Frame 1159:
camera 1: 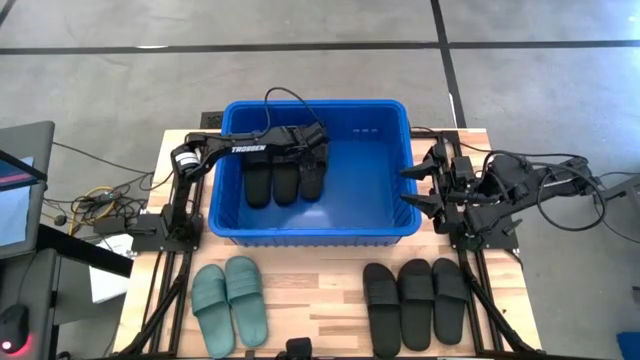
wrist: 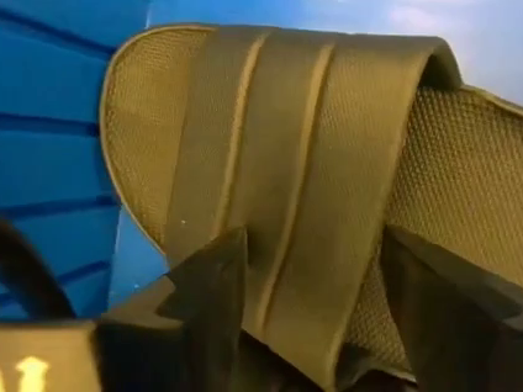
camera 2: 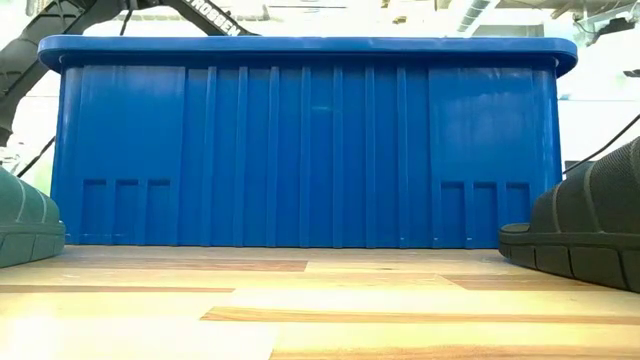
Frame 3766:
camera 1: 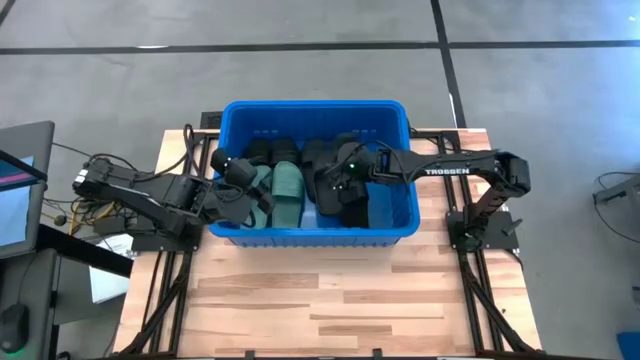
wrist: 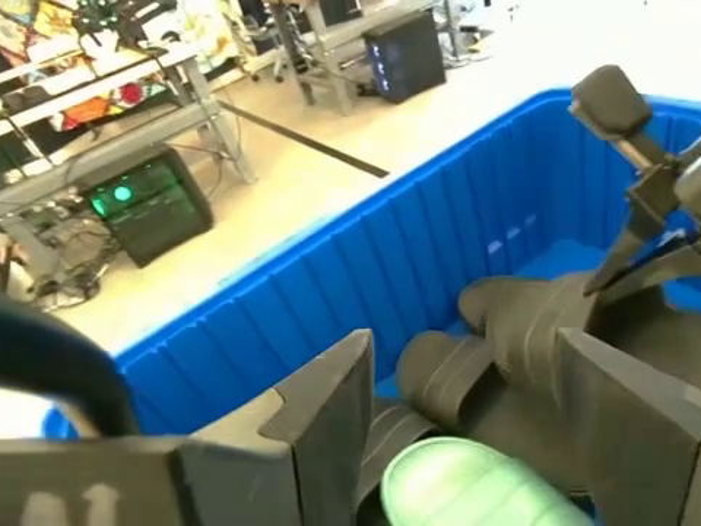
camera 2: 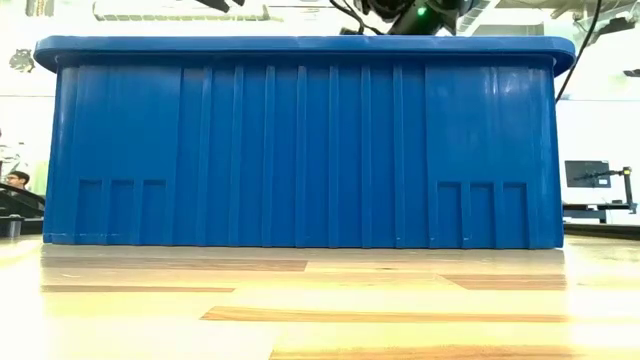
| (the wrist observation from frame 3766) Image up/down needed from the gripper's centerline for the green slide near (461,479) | down |
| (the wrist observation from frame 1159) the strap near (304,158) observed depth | 10.8 cm |
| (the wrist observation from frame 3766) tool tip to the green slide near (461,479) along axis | 16.3 cm |
